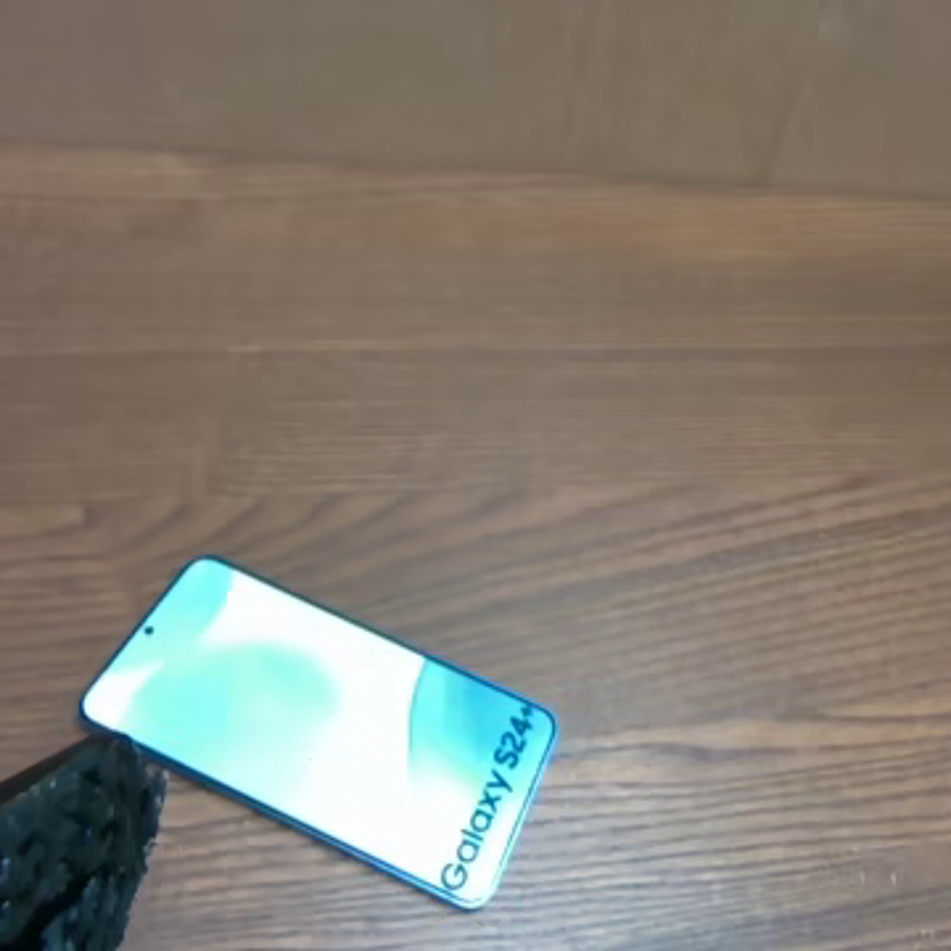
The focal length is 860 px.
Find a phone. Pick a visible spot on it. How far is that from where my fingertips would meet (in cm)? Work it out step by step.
Where the fingertips would meet: at (559, 781), depth: about 9.5 cm
Phone: at (286, 704), depth: about 30.7 cm
Ahead = object depth - fingertip depth = 30.7 - 9.5 = 21.2 cm
Right of the fingertips: about -10.0 cm
Down from the fingertips: about 4.7 cm
Total distance = sqrt(ahead^2 + right^2 + down^2) = sqrt(21.2^2 + (-10.0)^2 + 4.7^2) = 23.9 cm
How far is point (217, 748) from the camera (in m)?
0.29
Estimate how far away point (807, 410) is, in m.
0.47
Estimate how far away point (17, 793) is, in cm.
7.5
